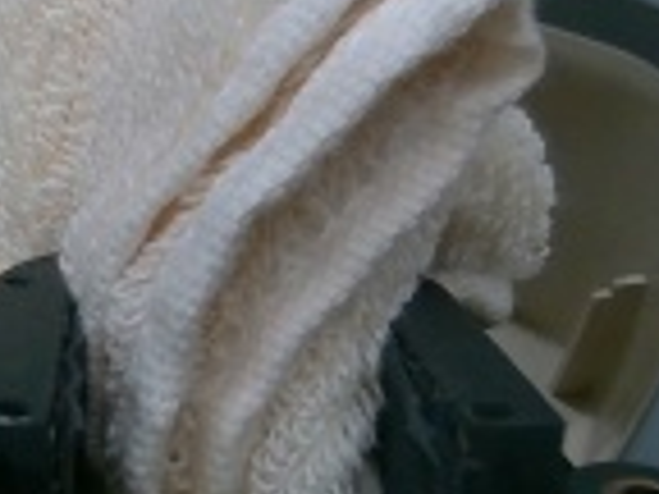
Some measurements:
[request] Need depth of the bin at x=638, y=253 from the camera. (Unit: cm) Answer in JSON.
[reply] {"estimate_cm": 18.7}
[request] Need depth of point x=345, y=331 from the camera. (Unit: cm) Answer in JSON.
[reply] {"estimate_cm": 8.9}
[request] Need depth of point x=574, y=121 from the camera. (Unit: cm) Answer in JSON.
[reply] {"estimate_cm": 18.4}
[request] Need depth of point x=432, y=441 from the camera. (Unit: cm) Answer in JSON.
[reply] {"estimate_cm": 8.0}
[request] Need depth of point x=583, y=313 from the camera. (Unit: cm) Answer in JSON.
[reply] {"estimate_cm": 20.8}
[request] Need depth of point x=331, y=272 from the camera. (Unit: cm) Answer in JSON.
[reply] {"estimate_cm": 8.5}
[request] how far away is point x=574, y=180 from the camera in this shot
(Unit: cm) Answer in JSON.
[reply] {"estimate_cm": 19.1}
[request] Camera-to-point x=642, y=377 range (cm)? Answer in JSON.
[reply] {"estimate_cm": 19.5}
